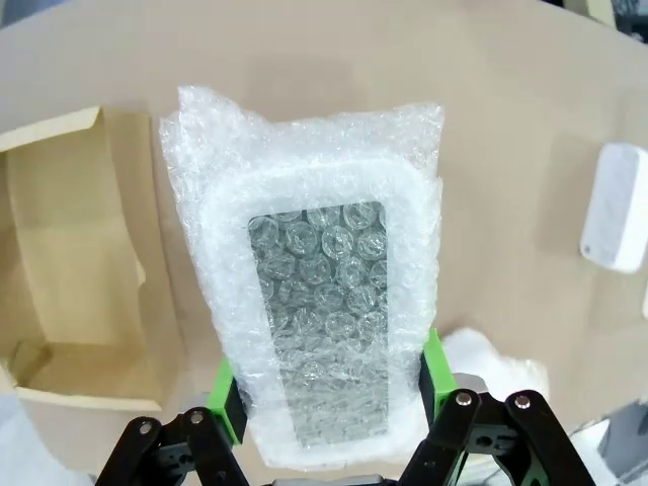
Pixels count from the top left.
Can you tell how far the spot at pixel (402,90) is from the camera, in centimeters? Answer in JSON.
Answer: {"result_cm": 29.8}
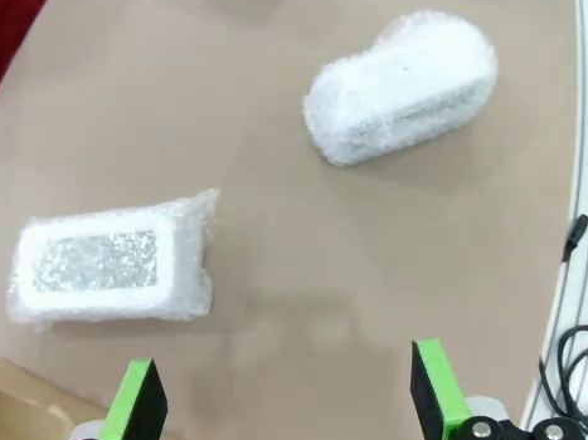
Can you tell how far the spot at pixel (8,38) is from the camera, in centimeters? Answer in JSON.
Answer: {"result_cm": 54.1}
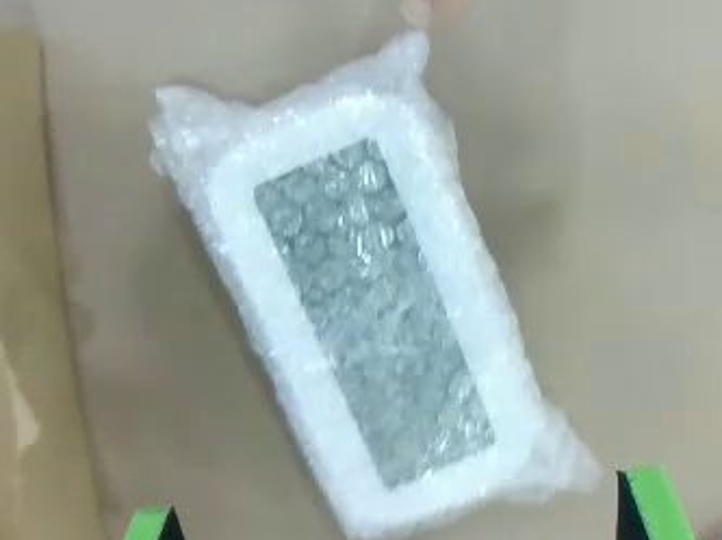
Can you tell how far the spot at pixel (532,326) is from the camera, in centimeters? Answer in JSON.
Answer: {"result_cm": 30.7}
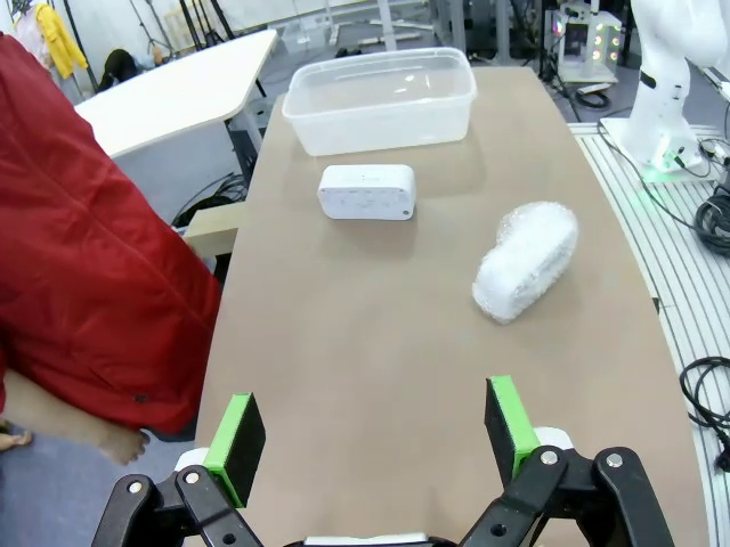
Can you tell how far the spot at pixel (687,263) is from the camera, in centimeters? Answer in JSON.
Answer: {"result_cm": 62.1}
